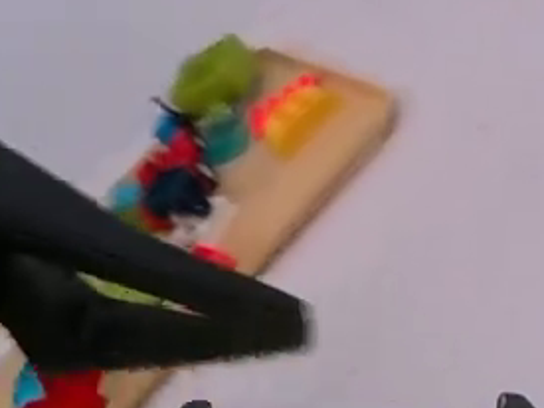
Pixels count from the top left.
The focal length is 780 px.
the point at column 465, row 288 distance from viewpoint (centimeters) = 37.8
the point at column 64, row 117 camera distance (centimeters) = 79.9
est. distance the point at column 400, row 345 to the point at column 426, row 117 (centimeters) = 17.0
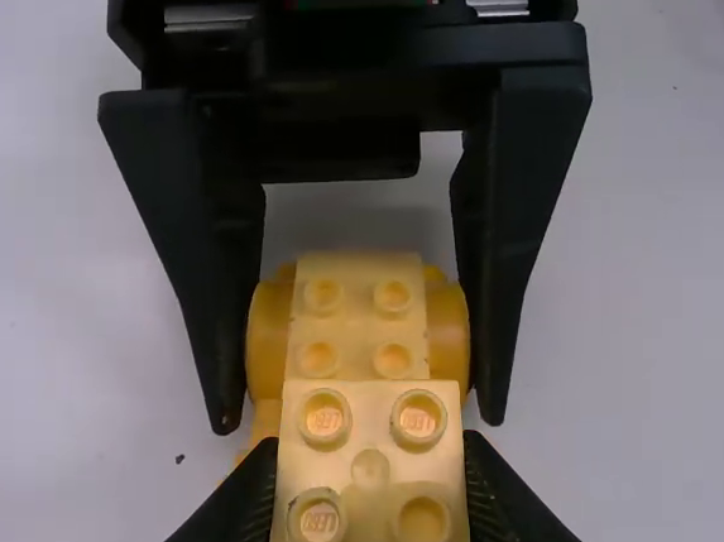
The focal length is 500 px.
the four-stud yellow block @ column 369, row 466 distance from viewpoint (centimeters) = 8.1
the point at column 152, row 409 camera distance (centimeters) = 14.0
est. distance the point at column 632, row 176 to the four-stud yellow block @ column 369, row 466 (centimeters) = 16.9
